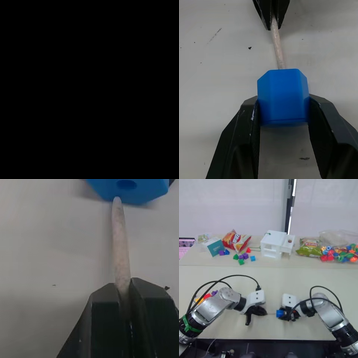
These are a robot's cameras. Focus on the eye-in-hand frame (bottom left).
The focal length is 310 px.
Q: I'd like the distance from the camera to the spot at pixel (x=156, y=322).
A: 69 mm.
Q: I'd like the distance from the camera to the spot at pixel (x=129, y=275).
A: 110 mm.
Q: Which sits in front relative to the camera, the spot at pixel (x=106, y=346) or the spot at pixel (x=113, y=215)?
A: The spot at pixel (x=106, y=346).
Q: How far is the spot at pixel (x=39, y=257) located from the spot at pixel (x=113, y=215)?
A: 33 mm.
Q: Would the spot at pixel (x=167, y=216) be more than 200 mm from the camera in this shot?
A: No.
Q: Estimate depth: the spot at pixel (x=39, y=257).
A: 114 mm.
